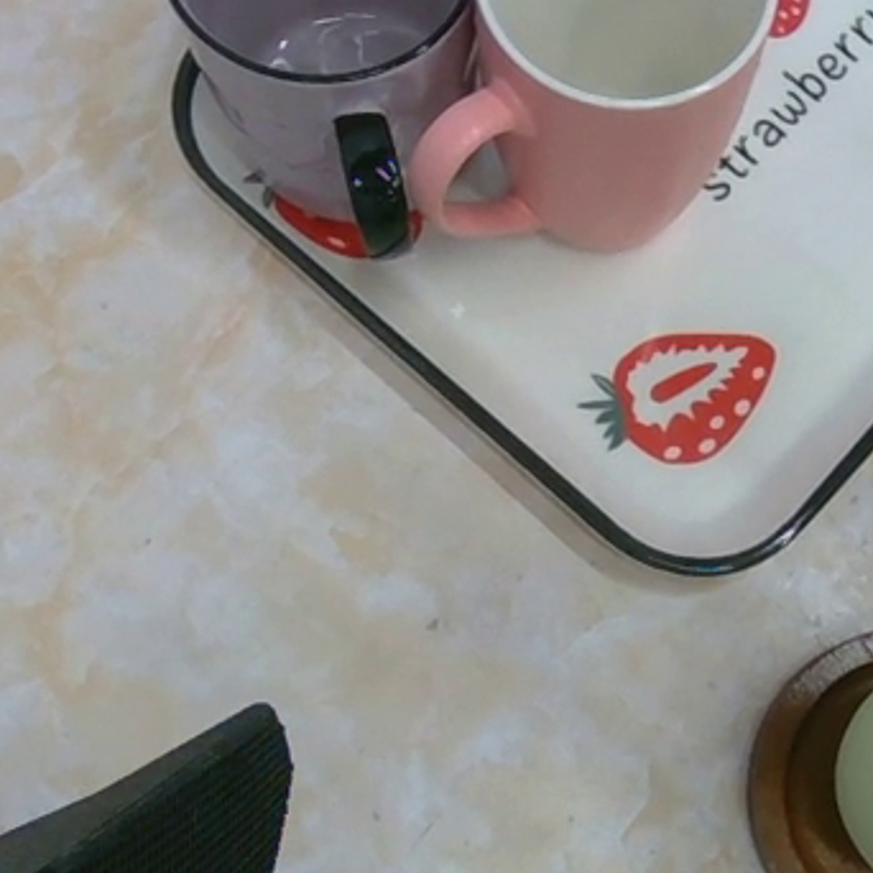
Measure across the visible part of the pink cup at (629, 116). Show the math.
Actual size ≈ 8.3 cm
Edges: (442, 116), (738, 116)
Apparent size = 738 − 442 = 296 px
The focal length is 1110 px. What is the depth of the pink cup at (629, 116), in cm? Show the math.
Distance = focal length × actual size / apparent size = 1110 × 8.3 / 296 = 31.1 cm
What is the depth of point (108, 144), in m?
0.383
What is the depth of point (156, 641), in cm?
35.5
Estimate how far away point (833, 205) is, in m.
0.398
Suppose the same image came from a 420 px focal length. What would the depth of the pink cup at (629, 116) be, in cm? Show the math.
Distance = focal length × actual size / apparent size = 420 × 8.3 / 296 = 11.8 cm
